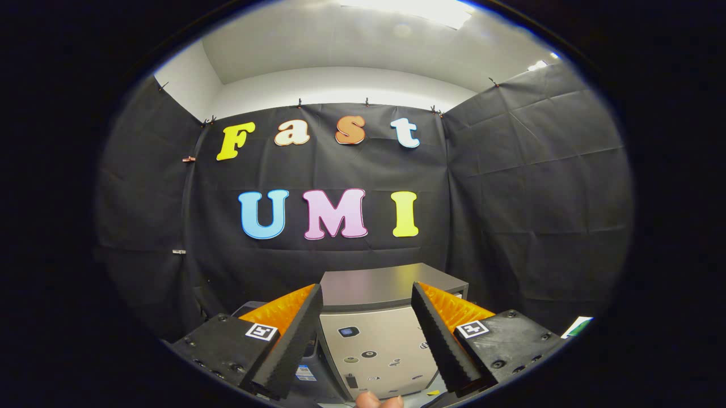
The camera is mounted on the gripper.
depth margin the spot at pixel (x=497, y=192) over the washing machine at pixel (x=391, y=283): 334 millimetres
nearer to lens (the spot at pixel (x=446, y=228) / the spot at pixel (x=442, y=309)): the spot at pixel (x=442, y=309)
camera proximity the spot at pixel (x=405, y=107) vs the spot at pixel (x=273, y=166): the spot at pixel (x=273, y=166)
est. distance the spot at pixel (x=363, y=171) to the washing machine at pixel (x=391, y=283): 814 millimetres
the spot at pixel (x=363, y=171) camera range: 1100 millimetres
